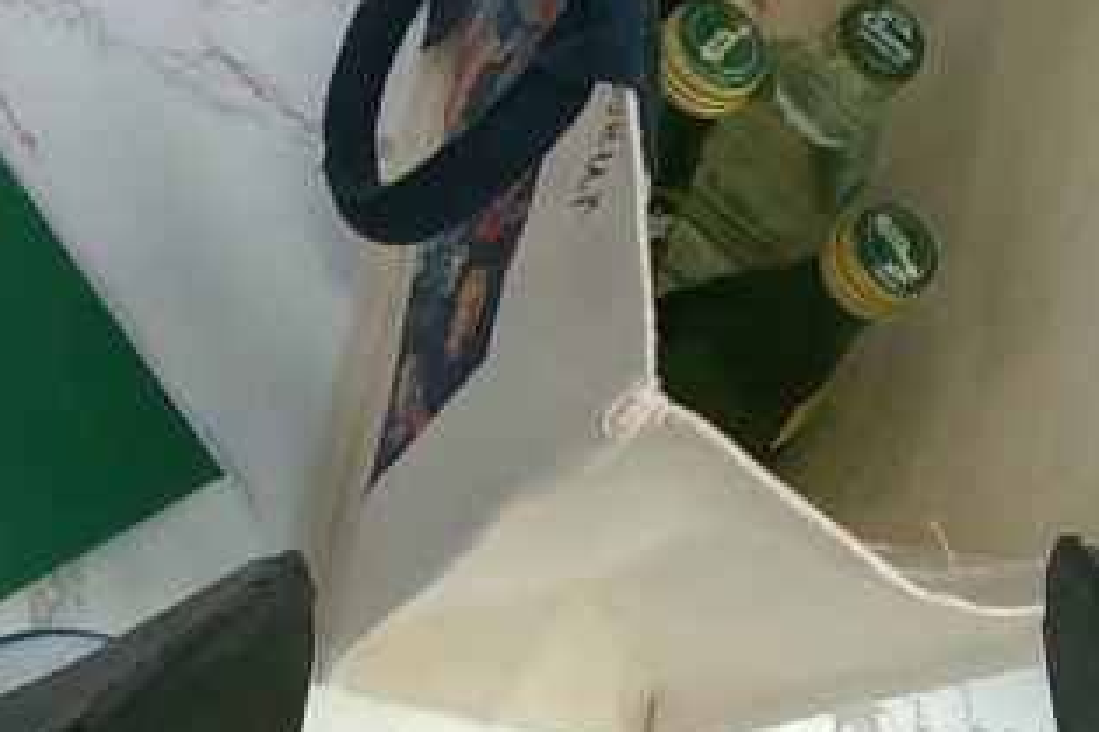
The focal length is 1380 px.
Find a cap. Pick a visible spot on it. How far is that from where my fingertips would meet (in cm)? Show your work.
Where the fingertips would meet: at (672, 586), depth ≈ 14.9 cm
Cap: at (883, 260), depth ≈ 34.5 cm
Forward = object depth − fingertip depth = 34.5 − 14.9 = 19.6 cm
Right of the fingertips ≈ 5.1 cm
Down from the fingertips ≈ -5.7 cm
Distance = √(forward² + right² + down²) = √(19.6² + 5.1² + (-5.7)²) = 21.0 cm
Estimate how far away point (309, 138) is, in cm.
49.4
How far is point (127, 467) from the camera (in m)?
0.382
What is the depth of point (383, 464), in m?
0.407
